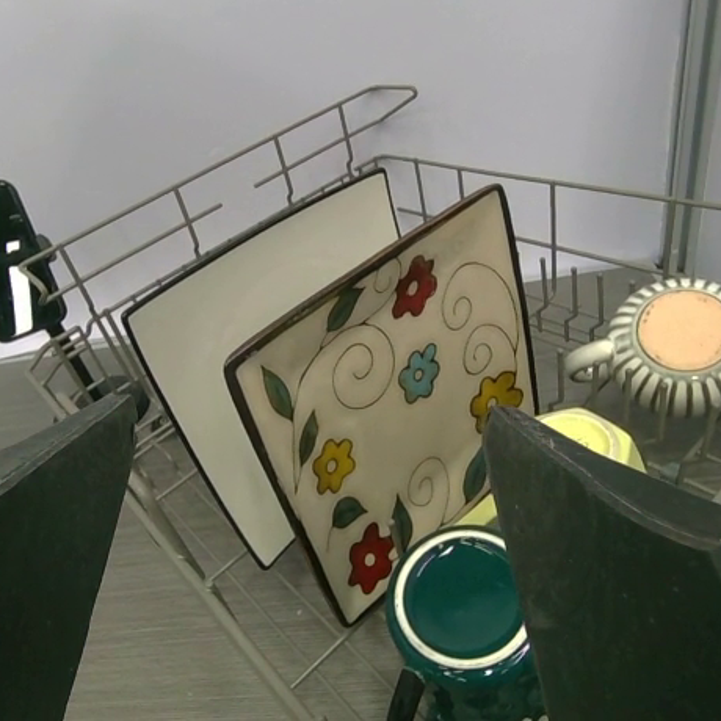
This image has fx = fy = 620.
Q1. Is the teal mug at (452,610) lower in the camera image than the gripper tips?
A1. Yes.

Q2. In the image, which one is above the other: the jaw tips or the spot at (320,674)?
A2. The jaw tips.

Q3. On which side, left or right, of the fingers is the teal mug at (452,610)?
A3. Right.

